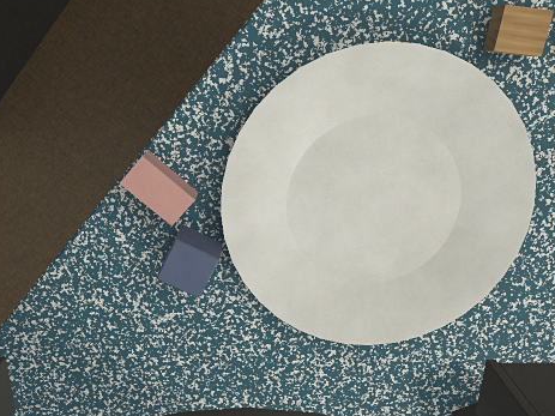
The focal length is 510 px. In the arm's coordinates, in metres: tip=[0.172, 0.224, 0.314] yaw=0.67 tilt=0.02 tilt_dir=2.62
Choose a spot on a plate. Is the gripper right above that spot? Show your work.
Plate: at (378, 193)
Spot straight below the gripper: (253, 151)
Offset right in the image ≈ 0.100 m
Offset up in the image ≈ -0.033 m
Image right, in the arm's axes = (cos(yaw), sin(yaw)) = (cos(0.67), sin(0.67)) = (0.784, 0.621)
Image up, in the arm's axes = (-sin(yaw), cos(yaw)) = (-0.621, 0.784)
Move = offset right × image right + offset up × image up = 0.100 × (0.784, 0.621) + (-0.033) × (-0.621, 0.784) = (0.099, 0.036) m
New position = tip + move = (0.172, 0.224) + (0.099, 0.036) = (0.271, 0.260) m
Length of the move = √(0.099² + 0.036²) = 0.105 m
Lined up (within 0.02 m)? 0.105 ≥ 0.02, so no
